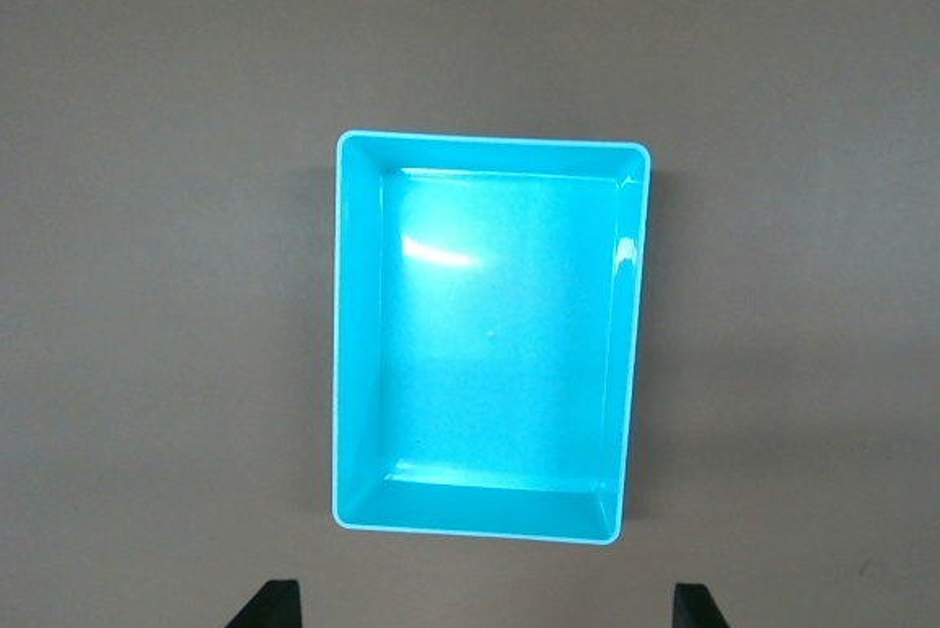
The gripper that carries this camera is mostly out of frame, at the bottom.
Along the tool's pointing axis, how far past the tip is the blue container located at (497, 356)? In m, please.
About 0.447 metres.

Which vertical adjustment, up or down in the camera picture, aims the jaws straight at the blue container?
Up.

